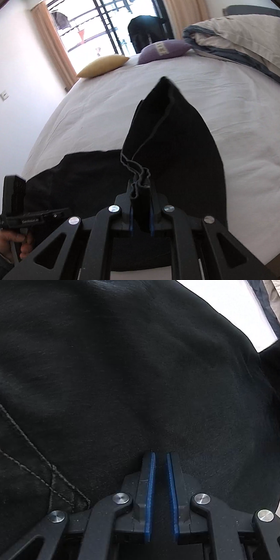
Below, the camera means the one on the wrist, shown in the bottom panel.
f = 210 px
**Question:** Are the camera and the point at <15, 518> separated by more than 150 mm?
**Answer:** No

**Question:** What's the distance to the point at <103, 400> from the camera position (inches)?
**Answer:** Roughly 4.3 in

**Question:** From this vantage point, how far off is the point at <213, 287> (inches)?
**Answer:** Roughly 14.0 in

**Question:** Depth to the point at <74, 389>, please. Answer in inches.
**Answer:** Roughly 3.9 in

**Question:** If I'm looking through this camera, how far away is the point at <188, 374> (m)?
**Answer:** Roughly 0.156 m

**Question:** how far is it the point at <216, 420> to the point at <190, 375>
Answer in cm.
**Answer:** Roughly 4.3 cm

